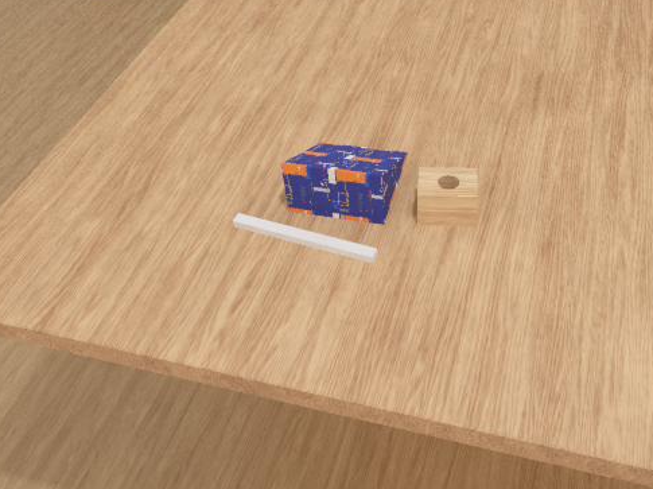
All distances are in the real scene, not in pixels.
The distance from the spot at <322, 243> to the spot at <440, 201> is 14 cm.
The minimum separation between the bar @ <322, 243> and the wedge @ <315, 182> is 3 cm.
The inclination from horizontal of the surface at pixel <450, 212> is 90°.
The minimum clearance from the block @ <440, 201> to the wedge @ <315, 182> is 3 cm.
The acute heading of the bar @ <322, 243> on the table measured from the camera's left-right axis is 24°.
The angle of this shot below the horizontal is 45°.
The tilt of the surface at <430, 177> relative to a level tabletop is 1°.
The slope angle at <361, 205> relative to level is 90°.
